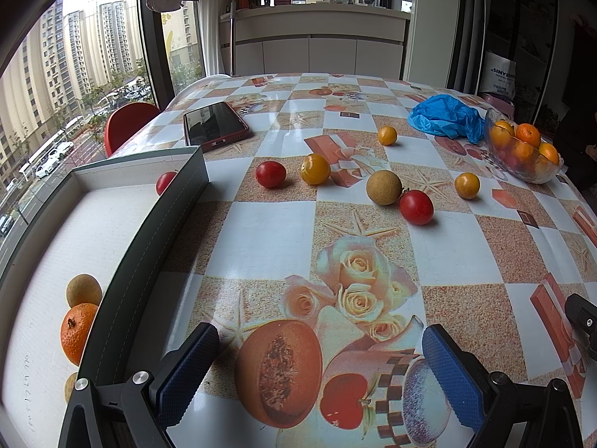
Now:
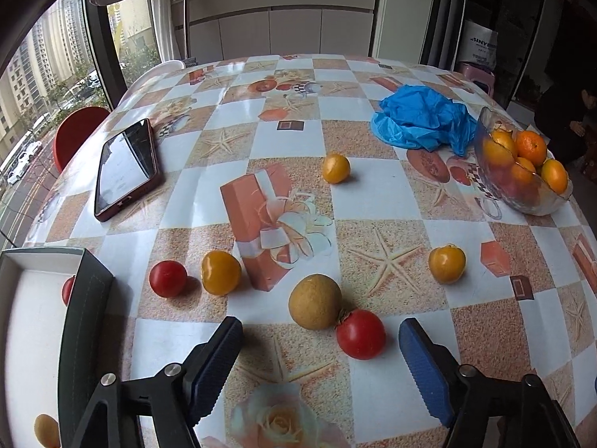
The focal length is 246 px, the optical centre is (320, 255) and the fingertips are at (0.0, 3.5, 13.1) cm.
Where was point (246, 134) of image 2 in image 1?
[316, 116]
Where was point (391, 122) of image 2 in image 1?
[422, 117]
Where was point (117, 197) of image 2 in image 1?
[210, 139]
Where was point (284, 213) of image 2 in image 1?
[354, 154]
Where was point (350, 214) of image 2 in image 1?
[399, 160]
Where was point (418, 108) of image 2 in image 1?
[441, 108]
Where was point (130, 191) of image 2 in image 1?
[224, 136]
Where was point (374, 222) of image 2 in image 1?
[415, 166]
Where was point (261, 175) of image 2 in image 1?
[334, 136]
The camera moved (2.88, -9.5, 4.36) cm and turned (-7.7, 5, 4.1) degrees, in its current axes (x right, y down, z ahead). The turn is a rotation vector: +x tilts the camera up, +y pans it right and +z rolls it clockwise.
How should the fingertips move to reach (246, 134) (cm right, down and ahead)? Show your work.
In image 1: (316, 116)
Lens distortion: too large to triangulate
Depth ≈ 20.5 cm
Right of the camera ≈ -7.0 cm
Down from the camera ≈ -11.4 cm
From the fingertips = (right, down, depth) - fingertips = (-7.0, -11.4, 20.5) - (0.0, 3.5, 13.1) = (-7.0, -14.9, 7.4) cm
Is that point where the fingertips would close? no
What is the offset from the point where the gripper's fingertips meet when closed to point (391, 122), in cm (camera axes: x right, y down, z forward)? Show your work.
In image 1: (422, 117)
Lens distortion: too large to triangulate
Depth ≈ 20.2 cm
Right of the camera ≈ 6.7 cm
Down from the camera ≈ -12.5 cm
From the fingertips = (right, down, depth) - fingertips = (6.7, -12.5, 20.2) - (0.0, 3.5, 13.1) = (6.7, -16.0, 7.1) cm
Is that point where the fingertips would close? no
